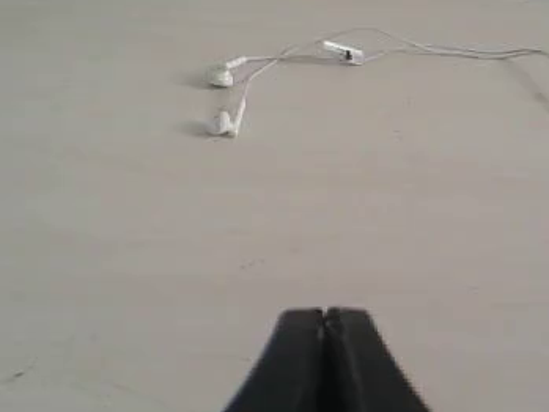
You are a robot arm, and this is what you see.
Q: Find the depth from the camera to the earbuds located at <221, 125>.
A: 18.6 in
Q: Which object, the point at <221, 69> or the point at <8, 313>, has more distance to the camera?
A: The point at <221, 69>
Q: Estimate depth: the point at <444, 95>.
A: 20.3 in
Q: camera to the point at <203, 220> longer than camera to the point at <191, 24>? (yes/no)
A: No
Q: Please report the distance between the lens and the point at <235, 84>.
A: 20.2 in
